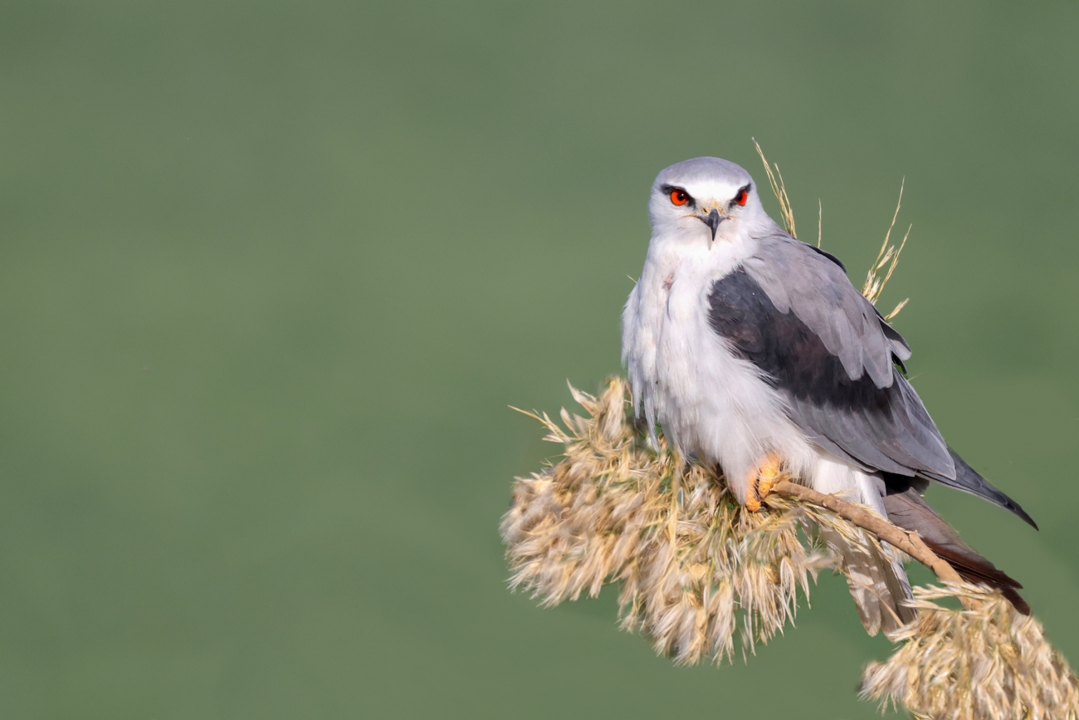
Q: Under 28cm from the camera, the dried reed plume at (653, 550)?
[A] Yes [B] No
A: [B] No
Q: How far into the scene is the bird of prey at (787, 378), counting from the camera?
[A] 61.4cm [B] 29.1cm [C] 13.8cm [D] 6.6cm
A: [A] 61.4cm
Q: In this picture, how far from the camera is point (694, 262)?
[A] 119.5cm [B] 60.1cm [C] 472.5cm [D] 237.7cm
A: [B] 60.1cm
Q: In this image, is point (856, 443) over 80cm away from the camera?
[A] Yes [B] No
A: [B] No
